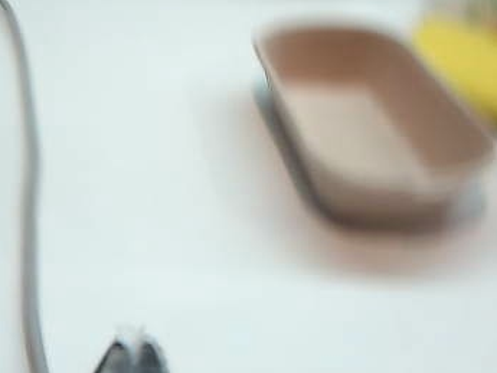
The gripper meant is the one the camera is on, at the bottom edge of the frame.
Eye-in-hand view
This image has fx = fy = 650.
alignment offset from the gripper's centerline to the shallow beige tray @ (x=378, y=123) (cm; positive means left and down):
-13, 17
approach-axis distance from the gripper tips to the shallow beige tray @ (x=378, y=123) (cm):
33
